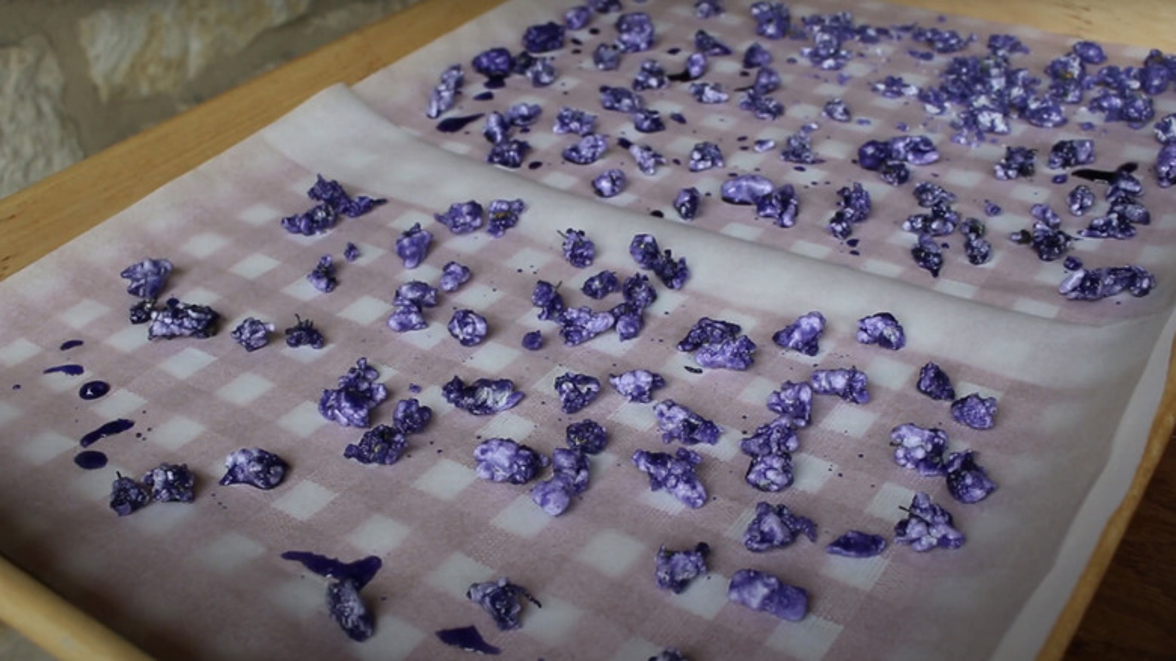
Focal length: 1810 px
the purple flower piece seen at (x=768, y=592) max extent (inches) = 0.9
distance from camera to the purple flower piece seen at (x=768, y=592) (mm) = 514
